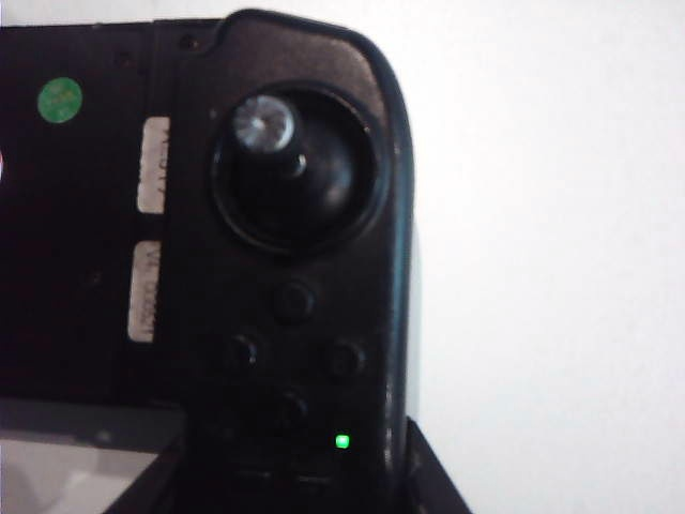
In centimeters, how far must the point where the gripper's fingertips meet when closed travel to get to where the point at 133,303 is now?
4.4

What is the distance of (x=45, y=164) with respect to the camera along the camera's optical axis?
101mm

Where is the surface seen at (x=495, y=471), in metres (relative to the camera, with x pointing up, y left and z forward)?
(-0.054, -0.036, 0.121)

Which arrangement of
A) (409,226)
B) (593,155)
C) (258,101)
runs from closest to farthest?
(258,101)
(409,226)
(593,155)

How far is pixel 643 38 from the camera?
11.6 centimetres

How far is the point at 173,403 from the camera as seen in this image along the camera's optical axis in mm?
85

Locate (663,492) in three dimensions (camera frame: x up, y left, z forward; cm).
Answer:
(-5.7, -7.6, 11.7)

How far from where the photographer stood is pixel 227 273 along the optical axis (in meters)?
0.09

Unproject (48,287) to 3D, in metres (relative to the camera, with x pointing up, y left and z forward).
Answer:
(-0.007, 0.061, 0.099)

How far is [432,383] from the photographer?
123 mm

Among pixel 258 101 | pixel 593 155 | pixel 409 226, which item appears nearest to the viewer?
pixel 258 101

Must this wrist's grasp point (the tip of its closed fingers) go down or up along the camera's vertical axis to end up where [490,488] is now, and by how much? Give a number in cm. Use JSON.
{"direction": "down", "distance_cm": 2.1}

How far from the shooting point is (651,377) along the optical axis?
0.12 metres

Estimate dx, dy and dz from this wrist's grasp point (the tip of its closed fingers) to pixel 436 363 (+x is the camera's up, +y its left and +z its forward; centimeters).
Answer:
(1.0, -3.1, 2.7)

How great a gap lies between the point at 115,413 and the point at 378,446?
8.5cm

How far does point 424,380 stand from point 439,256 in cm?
3.2

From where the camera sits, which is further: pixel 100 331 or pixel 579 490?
pixel 579 490

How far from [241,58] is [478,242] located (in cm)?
6.9

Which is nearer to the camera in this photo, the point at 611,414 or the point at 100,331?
the point at 100,331

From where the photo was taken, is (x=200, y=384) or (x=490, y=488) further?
(x=490, y=488)

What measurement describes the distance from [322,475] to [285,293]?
3.1 cm

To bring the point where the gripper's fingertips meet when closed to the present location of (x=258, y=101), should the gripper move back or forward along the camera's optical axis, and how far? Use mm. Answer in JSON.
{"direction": "back", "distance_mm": 32}

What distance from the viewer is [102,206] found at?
99mm

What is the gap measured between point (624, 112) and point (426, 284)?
0.204 ft

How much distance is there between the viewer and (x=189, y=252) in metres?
0.09

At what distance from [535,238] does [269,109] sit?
8.1 centimetres

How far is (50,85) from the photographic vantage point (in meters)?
0.10
